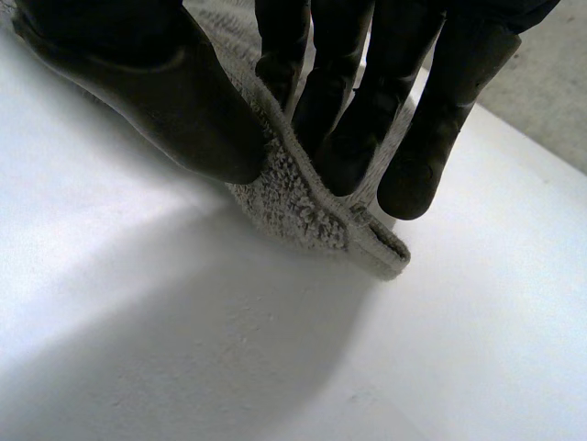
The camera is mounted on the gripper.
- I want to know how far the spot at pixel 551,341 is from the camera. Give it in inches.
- 7.6 in
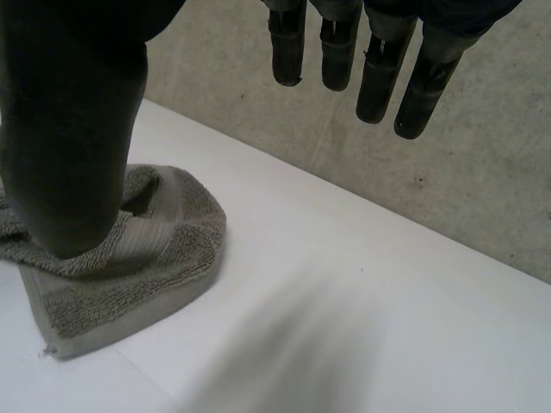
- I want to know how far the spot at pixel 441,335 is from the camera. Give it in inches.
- 13.4 in
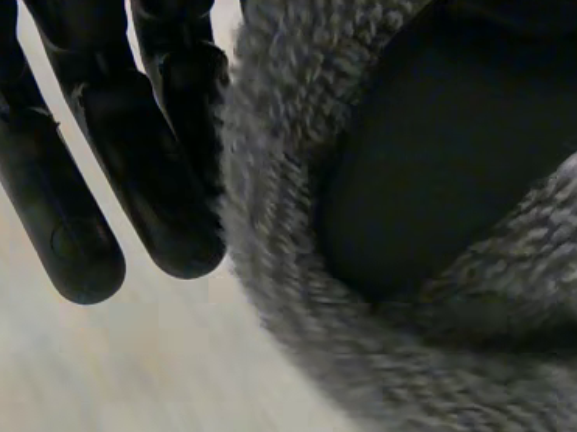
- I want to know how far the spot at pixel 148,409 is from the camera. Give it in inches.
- 21.0 in
